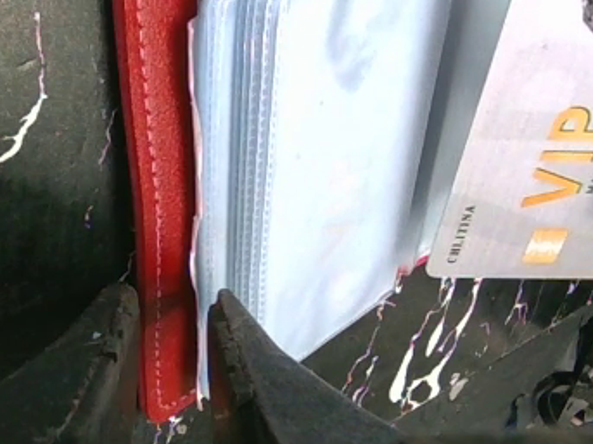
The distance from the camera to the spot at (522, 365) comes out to 37.3 cm.
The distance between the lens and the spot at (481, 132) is 16.9 cm.
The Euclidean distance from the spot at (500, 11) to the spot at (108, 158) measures 9.0 cm.
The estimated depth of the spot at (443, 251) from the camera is 19.0 cm.
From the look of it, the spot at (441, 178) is 18.5 cm from the camera.
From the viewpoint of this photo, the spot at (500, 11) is 16.5 cm away.
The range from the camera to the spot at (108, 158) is 12.8 cm.
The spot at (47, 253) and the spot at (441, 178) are 9.8 cm apart.
